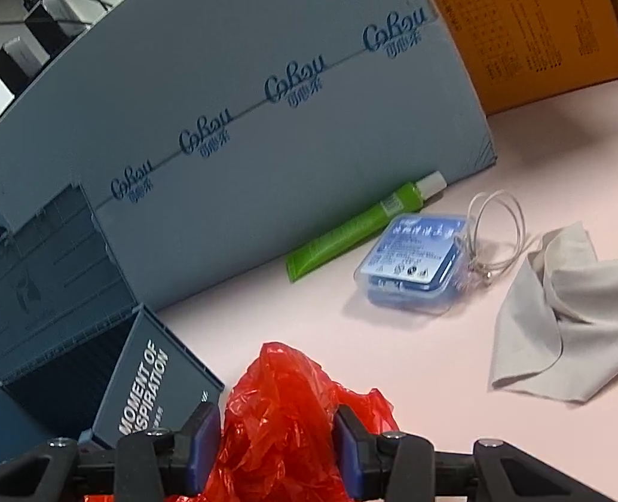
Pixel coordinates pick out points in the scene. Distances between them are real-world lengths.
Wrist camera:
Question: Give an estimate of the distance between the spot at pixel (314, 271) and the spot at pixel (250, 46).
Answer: Approx. 0.196 m

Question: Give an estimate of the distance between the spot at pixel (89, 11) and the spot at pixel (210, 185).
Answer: Approx. 3.919 m

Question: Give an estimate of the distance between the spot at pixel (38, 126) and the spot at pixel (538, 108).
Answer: Approx. 0.498 m

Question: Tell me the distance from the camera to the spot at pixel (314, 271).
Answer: Approx. 0.386 m

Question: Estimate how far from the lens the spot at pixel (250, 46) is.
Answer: Approx. 0.318 m

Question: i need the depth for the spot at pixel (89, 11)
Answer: Approx. 3.168 m

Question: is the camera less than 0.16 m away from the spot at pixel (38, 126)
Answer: No

